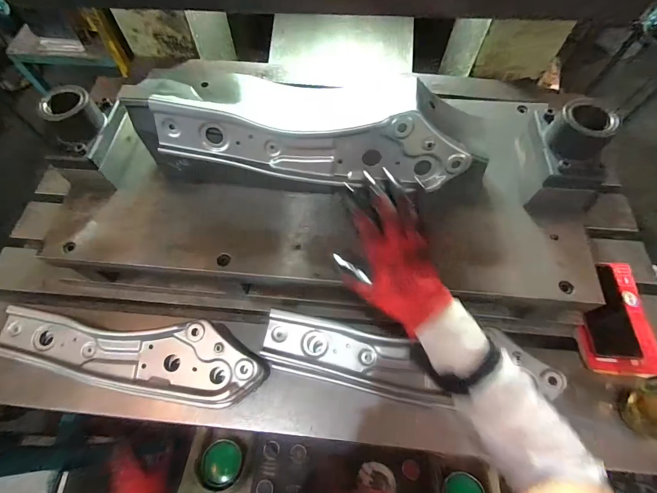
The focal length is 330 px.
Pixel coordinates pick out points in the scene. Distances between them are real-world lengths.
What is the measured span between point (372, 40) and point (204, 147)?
2.789 feet

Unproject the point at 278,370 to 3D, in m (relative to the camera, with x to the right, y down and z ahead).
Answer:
(-0.084, 0.205, 0.535)

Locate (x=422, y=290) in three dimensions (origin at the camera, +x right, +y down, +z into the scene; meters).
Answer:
(0.098, 0.046, 0.351)

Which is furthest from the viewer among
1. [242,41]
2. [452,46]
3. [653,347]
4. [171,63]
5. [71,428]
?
[242,41]

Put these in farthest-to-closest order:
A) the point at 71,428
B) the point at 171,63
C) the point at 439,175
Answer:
1. the point at 171,63
2. the point at 71,428
3. the point at 439,175

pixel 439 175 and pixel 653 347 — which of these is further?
pixel 653 347

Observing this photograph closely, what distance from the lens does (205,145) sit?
47.6 cm

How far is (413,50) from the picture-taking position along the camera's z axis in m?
1.071

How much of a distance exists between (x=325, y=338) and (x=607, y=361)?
18.25 inches

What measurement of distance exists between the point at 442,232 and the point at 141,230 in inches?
19.02

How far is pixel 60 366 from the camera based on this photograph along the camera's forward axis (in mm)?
505

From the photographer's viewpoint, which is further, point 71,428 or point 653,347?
point 71,428

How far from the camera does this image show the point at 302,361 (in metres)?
0.521

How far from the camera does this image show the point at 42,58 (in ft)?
3.579

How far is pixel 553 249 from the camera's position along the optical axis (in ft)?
1.658

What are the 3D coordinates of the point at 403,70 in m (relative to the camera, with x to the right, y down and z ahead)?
(0.221, -0.519, 1.012)

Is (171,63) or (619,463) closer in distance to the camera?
(619,463)

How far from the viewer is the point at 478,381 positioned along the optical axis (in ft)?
1.112

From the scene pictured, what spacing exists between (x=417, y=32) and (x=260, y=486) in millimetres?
1268

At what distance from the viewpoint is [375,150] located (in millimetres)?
482

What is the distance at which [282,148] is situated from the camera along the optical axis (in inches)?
19.02

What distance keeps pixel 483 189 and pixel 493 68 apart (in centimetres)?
46.4

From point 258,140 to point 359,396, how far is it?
0.423 metres
